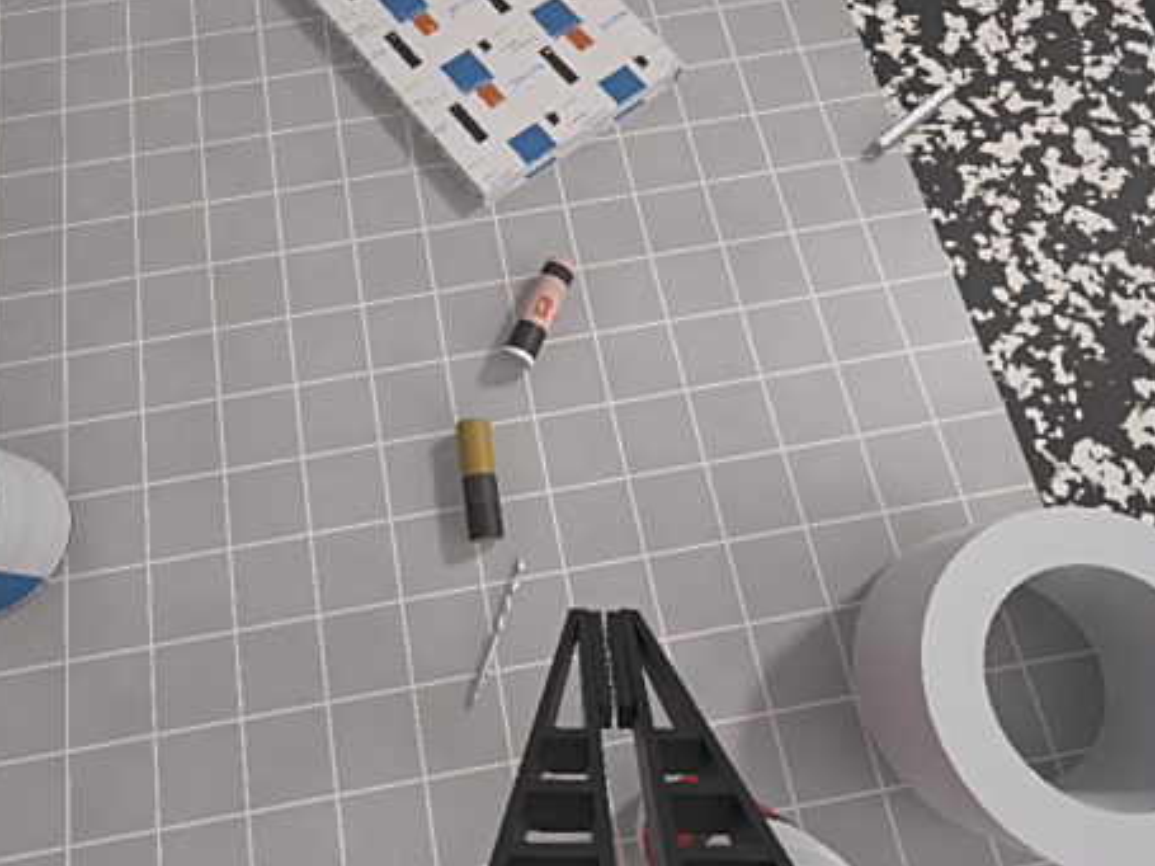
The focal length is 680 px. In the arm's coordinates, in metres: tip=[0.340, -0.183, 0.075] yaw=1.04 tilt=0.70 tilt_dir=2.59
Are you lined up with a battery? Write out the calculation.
Battery: at (478, 481)
Going straight down, the gripper lands at: (556, 637)
Offset right in the picture ≈ -0.031 m
Offset up in the picture ≈ 0.059 m
Picture right, in the arm's axes = (cos(yaw), sin(yaw)) = (cos(1.04), sin(1.04)) = (0.506, 0.862)
Picture up, in the arm's axes = (-sin(yaw), cos(yaw)) = (-0.862, 0.506)
Move = offset right × picture right + offset up × picture up = -0.031 × (0.506, 0.862) + 0.059 × (-0.862, 0.506) = (-0.067, 0.003) m
New position = tip + move = (0.340, -0.183) + (-0.067, 0.003) = (0.273, -0.180) m
Distance to move = √((-0.067)² + 0.003²) = 0.067 m
Lined up (within 0.02 m)? 0.067 ≥ 0.02, so no
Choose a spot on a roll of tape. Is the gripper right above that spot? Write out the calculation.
Roll of tape: at (1143, 664)
Going straight down, the gripper lands at: (556, 637)
Offset right in the picture ≈ 0.210 m
Offset up in the picture ≈ -0.009 m
Picture right, in the arm's axes = (cos(yaw), sin(yaw)) = (cos(1.04), sin(1.04)) = (0.506, 0.862)
Picture up, in the arm's axes = (-sin(yaw), cos(yaw)) = (-0.862, 0.506)
Move = offset right × picture right + offset up × picture up = 0.210 × (0.506, 0.862) + (-0.009) × (-0.862, 0.506) = (0.114, 0.176) m
New position = tip + move = (0.340, -0.183) + (0.114, 0.176) = (0.454, -0.007) m
Distance to move = √(0.114² + 0.176²) = 0.210 m
Lined up (within 0.02 m)? 0.210 ≥ 0.02, so no
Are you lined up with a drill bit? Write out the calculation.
Drill bit: at (496, 638)
Going straight down, the gripper lands at: (556, 637)
Offset right in the picture ≈ -0.024 m
Offset up in the picture ≈ -0.001 m
Picture right, in the arm's axes = (cos(yaw), sin(yaw)) = (cos(1.04), sin(1.04)) = (0.506, 0.862)
Picture up, in the arm's axes = (-sin(yaw), cos(yaw)) = (-0.862, 0.506)
Move = offset right × picture right + offset up × picture up = -0.024 × (0.506, 0.862) + (-0.001) × (-0.862, 0.506) = (-0.011, -0.021) m
New position = tip + move = (0.340, -0.183) + (-0.011, -0.021) = (0.329, -0.204) m
Distance to move = √((-0.011)² + (-0.021)²) = 0.024 m
Lined up (within 0.02 m)? 0.024 ≥ 0.02, so no
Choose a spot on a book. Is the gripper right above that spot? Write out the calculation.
Book: at (483, 26)
Going straight down, the gripper lands at: (556, 637)
Offset right in the picture ≈ -0.034 m
Offset up in the picture ≈ 0.291 m
Picture right, in the arm's axes = (cos(yaw), sin(yaw)) = (cos(1.04), sin(1.04)) = (0.506, 0.862)
Picture up, in the arm's axes = (-sin(yaw), cos(yaw)) = (-0.862, 0.506)
Move = offset right × picture right + offset up × picture up = -0.034 × (0.506, 0.862) + 0.291 × (-0.862, 0.506) = (-0.268, 0.118) m
New position = tip + move = (0.340, -0.183) + (-0.268, 0.118) = (0.072, -0.065) m
Distance to move = √((-0.268)² + 0.118²) = 0.293 m
Lined up (within 0.02 m)? 0.293 ≥ 0.02, so no
